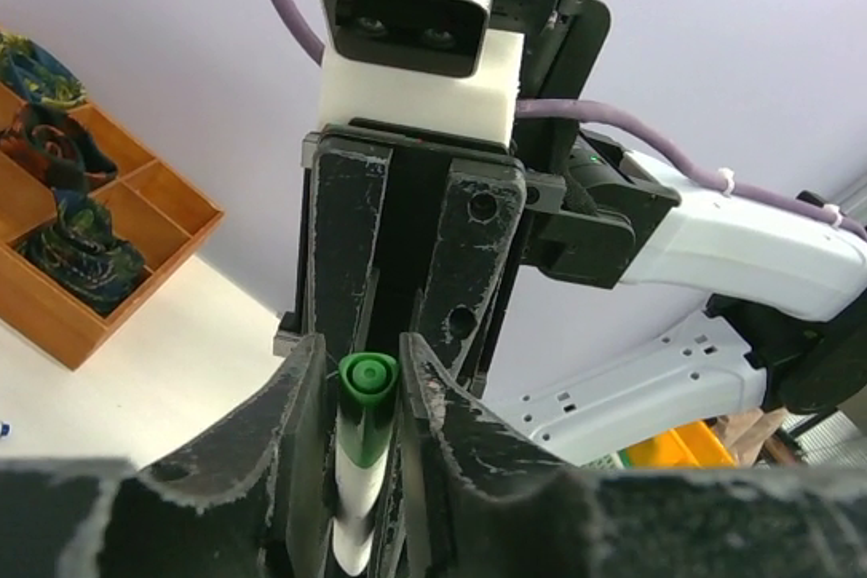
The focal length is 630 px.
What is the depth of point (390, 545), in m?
0.167
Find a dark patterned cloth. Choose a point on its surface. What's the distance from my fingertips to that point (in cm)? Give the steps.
Where the fingertips would meet: pixel (360, 344), depth ≈ 14.9 cm
Dark patterned cloth: pixel (79, 249), depth ≈ 43.7 cm
Forward = object depth - fingertip depth = 43.7 - 14.9 = 28.8 cm
Right of the fingertips ≈ -20.3 cm
Down from the fingertips ≈ -2.9 cm
Total distance = √(forward² + right² + down²) = √(28.8² + (-20.3)² + (-2.9)²) = 35.4 cm
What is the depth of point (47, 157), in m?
0.464
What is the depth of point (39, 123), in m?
0.505
